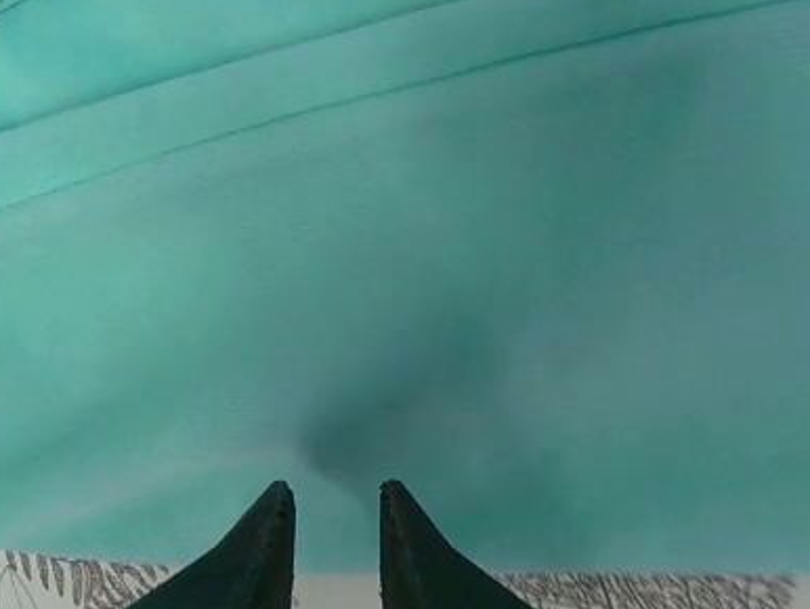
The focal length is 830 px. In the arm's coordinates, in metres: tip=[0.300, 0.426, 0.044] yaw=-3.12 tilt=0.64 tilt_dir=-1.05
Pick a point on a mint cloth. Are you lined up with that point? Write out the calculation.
Mint cloth: at (573, 206)
Where the gripper would land if lowered straight down: (373, 449)
Gap right in the picture: about 0.035 m
Gap up in the picture: about 0.050 m
Picture right, in the arm's axes = (cos(yaw), sin(yaw)) = (cos(-3.12), sin(-3.12)) = (-1.000, -0.022)
Picture up, in the arm's axes = (-sin(yaw), cos(yaw)) = (0.022, -1.000)
Move = gap right * picture right + gap up * picture up = 0.035 * (-1.000, -0.022) + 0.050 * (0.022, -1.000) = (-0.034, -0.051) m
New position = tip + move = (0.300, 0.426) + (-0.034, -0.051) = (0.266, 0.375) m
Length of the move = sqrt((-0.034)^2 + (-0.051)^2) = 0.061 m
Lined up (within 0.02 m)? 0.061 >= 0.02, so no
